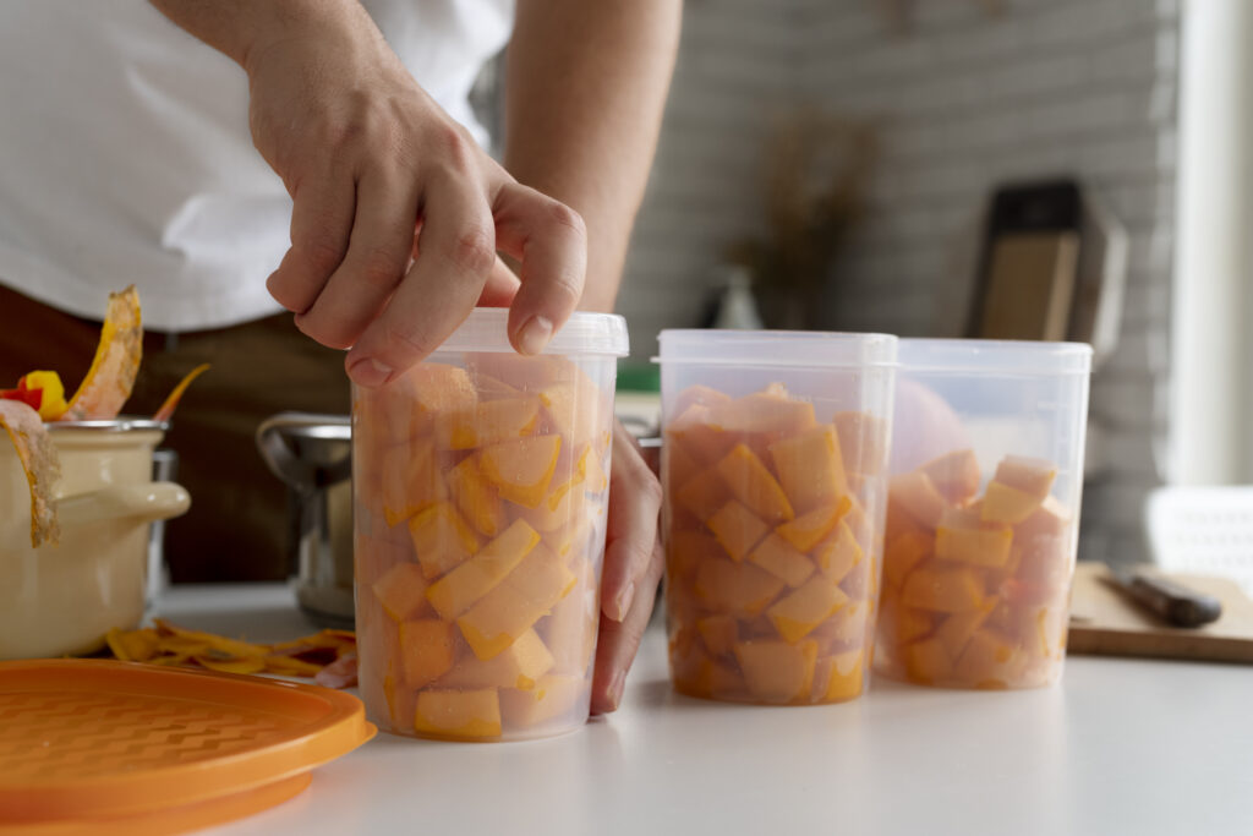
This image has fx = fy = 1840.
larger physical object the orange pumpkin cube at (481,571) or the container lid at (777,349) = container lid
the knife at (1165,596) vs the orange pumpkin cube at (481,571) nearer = orange pumpkin cube
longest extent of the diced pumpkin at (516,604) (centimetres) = 4.7
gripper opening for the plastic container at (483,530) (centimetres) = 9.4
